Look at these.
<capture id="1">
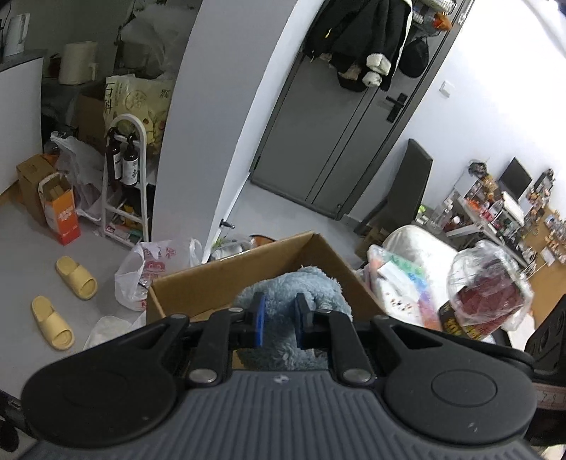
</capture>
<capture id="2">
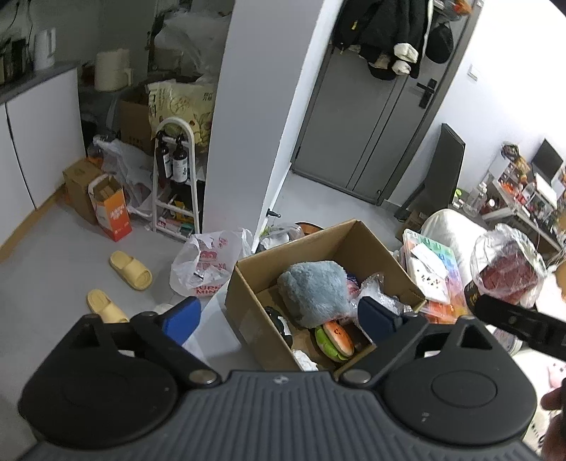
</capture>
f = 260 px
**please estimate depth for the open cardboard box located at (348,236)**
Depth: 38.7 cm.

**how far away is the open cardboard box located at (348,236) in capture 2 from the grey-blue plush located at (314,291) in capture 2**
Around 13.6 cm.

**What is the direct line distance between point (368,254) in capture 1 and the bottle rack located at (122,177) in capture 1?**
Somewhere around 82.9 cm.

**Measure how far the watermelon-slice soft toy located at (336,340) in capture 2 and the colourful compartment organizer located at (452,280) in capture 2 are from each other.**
My estimate is 27.6 cm.

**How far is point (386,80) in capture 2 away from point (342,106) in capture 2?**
It comes to 34.0 cm.

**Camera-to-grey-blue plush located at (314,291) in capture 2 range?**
28.4 cm.

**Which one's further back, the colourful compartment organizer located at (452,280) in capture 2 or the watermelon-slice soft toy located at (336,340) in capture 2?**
It's the colourful compartment organizer.

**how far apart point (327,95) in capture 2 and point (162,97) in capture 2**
Estimated: 109.3 cm.

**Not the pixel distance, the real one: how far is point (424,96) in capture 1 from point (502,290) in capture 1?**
About 152.5 cm.

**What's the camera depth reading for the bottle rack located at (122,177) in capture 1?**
I'd estimate 79.3 cm.

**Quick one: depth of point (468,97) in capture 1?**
Approximately 121.1 cm.

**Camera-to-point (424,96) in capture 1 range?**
Estimated at 129.2 cm.

